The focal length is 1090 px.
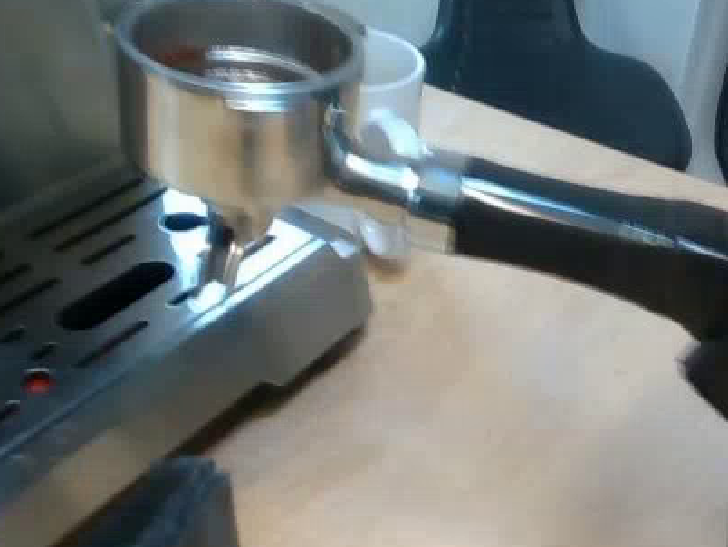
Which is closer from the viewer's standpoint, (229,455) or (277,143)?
(277,143)

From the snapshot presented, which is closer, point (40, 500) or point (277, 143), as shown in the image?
point (277, 143)

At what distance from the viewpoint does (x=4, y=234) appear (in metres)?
0.48

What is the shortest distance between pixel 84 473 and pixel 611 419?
0.23 meters

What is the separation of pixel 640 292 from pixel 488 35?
96.1 cm

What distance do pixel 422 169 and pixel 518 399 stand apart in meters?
0.24

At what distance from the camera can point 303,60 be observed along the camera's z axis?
1.033 ft

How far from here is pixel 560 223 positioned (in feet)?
0.88

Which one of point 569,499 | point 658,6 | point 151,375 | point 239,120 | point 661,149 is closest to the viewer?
point 239,120

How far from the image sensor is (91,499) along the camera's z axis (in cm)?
39.2

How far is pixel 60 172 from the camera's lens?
19.99 inches

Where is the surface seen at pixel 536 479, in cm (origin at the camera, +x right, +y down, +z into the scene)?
(7.2, 8.6, 45.1)

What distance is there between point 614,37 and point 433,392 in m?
0.98

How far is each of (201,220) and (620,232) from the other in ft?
0.89

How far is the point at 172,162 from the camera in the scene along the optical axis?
0.28 metres

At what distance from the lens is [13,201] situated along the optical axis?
0.49 m

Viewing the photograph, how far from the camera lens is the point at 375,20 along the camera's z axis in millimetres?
1532

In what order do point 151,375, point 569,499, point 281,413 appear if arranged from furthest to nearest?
1. point 281,413
2. point 569,499
3. point 151,375

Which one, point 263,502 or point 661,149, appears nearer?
point 263,502

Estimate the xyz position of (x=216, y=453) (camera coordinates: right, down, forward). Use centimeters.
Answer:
(-6.0, 7.4, 45.5)

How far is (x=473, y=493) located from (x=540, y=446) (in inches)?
1.70

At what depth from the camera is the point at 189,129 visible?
267 mm

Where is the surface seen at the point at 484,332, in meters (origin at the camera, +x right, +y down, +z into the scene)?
(0.059, 0.029, 0.534)
